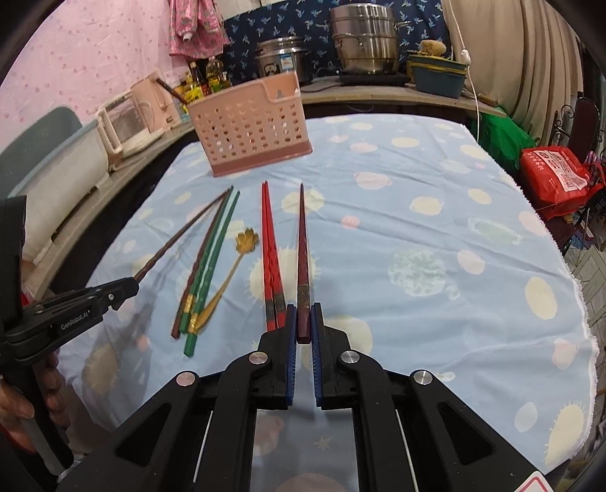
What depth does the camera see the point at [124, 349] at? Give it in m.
About 0.178 meters.
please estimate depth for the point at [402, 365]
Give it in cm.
About 13.7 centimeters.
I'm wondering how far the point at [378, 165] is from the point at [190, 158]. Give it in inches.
About 18.6 inches.
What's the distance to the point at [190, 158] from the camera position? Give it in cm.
About 52.2 centimeters.
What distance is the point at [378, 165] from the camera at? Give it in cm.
About 31.0 centimeters.
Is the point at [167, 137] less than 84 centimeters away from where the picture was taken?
Yes.
